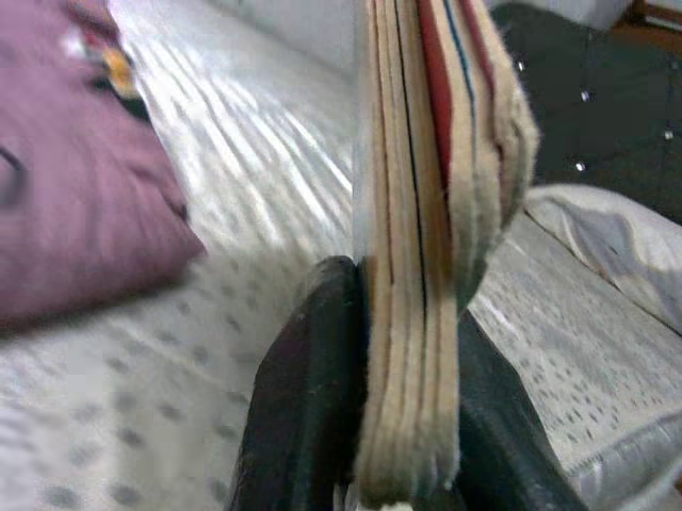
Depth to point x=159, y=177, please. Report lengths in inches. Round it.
9 inches
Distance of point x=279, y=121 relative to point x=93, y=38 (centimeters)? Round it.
23 centimeters
